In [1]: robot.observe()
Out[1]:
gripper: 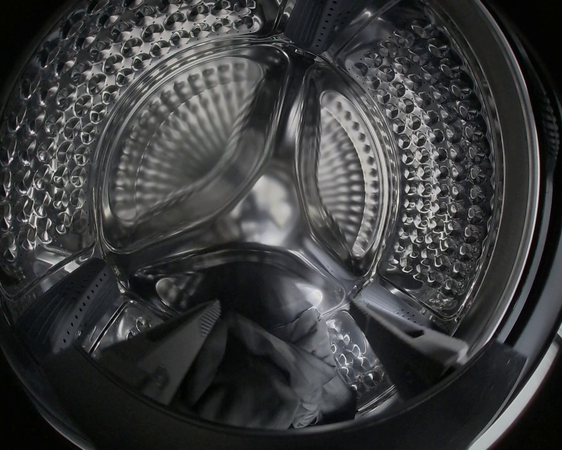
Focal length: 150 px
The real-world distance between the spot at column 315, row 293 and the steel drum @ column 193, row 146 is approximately 0.304 m.
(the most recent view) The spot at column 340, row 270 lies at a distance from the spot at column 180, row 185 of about 0.284 m.
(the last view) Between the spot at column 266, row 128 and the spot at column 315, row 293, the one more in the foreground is the spot at column 266, row 128.
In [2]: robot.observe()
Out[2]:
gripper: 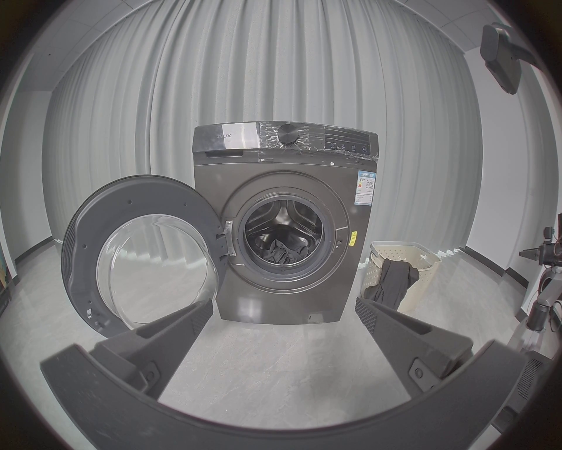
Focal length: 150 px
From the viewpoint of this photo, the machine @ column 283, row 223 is 0.817 m away.
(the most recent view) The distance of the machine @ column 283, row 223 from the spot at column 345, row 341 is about 0.675 m.
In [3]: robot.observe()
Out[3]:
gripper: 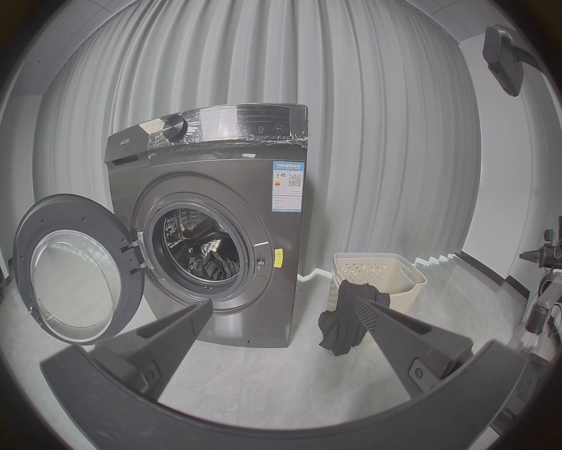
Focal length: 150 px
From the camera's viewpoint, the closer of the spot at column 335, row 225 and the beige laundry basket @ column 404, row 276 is the beige laundry basket @ column 404, row 276.
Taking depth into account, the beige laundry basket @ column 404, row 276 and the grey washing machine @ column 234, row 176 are 0.834 m apart.
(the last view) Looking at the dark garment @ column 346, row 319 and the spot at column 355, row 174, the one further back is the spot at column 355, row 174.
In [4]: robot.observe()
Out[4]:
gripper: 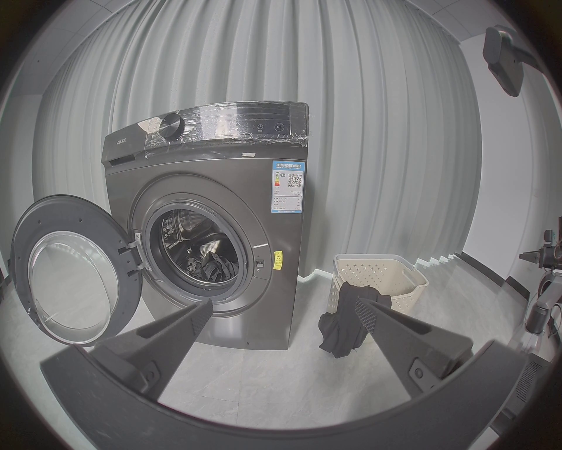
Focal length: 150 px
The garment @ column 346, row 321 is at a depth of 0.443 m.
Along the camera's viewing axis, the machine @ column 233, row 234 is 0.357 m out.
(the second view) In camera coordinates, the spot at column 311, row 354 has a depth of 0.525 m.
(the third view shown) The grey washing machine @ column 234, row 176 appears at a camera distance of 0.317 m.
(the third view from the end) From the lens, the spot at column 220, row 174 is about 0.441 m away.
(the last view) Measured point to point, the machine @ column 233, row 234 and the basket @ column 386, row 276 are 0.792 m apart.
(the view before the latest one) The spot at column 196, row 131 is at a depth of 0.275 m.
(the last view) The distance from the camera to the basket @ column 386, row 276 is 0.685 m.
